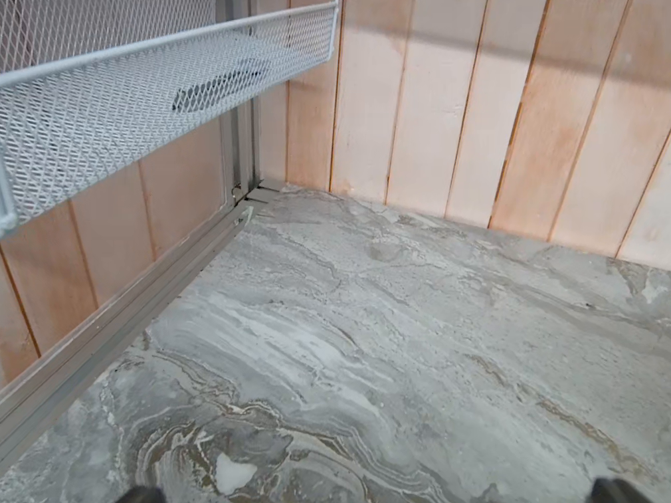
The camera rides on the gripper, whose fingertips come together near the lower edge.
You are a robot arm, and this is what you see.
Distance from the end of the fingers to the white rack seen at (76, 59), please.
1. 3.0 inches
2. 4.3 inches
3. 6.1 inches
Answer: 3. 6.1 inches
